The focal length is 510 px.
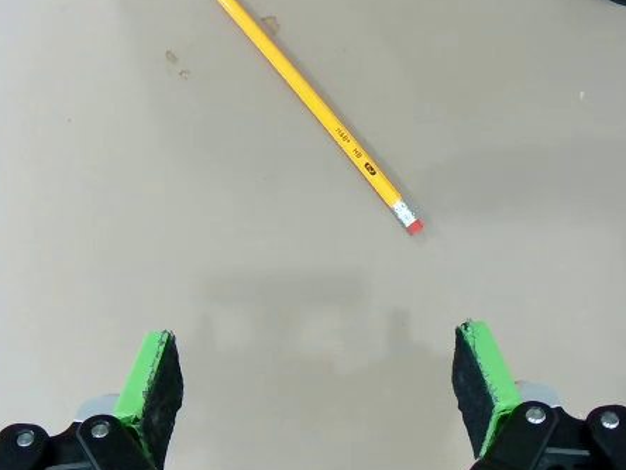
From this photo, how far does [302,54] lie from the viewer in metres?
0.26

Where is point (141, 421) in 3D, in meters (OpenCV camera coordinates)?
(-0.037, 0.042, 0.104)

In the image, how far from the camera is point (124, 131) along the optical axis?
264 millimetres

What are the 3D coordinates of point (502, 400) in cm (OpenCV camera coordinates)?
(4.4, 3.8, 10.9)

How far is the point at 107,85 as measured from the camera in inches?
10.53

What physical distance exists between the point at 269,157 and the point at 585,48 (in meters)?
0.18

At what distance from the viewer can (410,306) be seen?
0.24 metres

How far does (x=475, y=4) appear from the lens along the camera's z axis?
246 millimetres

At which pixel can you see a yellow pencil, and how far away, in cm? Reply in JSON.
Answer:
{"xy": [313, 109], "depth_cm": 24.8}

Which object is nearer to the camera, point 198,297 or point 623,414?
point 623,414

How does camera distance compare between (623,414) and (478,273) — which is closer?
(623,414)

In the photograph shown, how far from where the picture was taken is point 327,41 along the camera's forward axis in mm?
254

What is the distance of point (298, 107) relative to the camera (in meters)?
0.25

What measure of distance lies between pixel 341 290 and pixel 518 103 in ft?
0.43

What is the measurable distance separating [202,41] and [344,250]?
137mm

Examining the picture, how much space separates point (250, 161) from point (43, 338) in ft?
0.52

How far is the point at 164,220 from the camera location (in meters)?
0.26

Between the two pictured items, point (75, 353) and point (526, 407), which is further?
point (75, 353)
